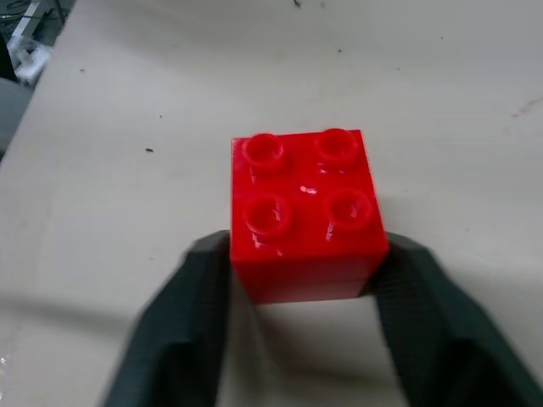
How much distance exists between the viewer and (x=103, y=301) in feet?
0.313

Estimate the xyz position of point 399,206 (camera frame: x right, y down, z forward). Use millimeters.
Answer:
(39, 1, 100)

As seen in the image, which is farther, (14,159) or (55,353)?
(14,159)

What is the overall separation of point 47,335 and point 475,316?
107 millimetres

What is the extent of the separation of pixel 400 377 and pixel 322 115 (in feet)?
0.284

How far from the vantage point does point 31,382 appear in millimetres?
87

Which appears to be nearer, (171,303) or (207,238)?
(171,303)

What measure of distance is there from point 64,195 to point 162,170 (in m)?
0.036

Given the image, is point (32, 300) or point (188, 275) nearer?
point (188, 275)

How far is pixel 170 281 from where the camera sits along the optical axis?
2.98 inches

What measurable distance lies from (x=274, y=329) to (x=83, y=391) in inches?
2.00

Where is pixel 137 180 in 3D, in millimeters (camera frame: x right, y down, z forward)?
(-45, -8, 115)

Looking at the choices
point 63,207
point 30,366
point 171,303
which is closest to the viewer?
point 171,303

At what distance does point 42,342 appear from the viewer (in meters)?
0.092

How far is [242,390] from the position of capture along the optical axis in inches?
3.24

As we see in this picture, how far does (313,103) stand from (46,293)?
109mm

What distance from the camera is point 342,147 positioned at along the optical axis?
8.4 centimetres

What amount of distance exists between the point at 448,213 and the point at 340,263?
1.78 inches

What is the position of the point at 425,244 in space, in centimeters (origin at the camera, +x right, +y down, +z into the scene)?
(4.5, 1.2, 9.4)

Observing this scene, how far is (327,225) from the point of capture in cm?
7.5

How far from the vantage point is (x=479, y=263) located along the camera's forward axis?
0.299 ft

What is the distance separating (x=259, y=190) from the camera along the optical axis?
0.080 metres

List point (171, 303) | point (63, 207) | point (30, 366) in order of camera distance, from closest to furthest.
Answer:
point (171, 303) < point (30, 366) < point (63, 207)
